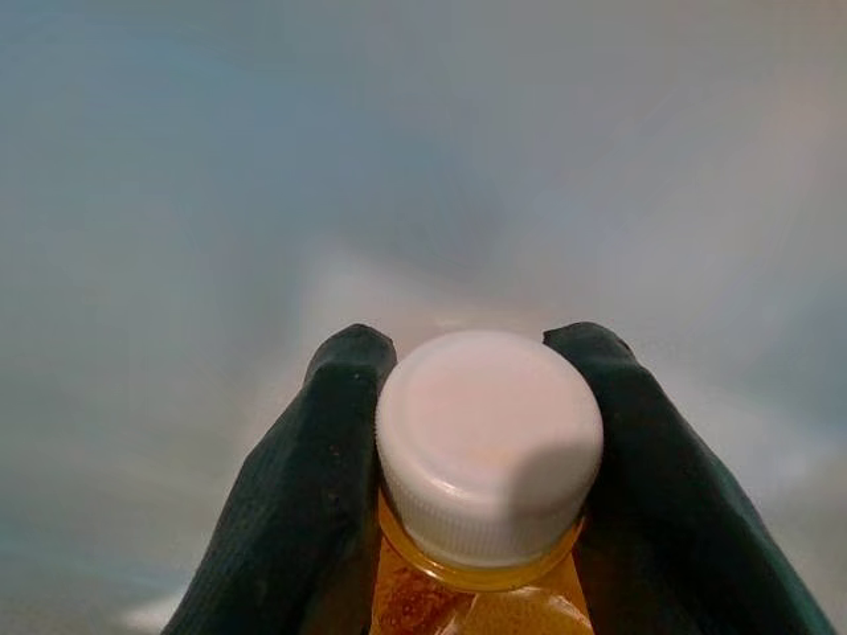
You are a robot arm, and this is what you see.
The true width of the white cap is 26 millimeters.
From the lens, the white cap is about 64 millimeters away.
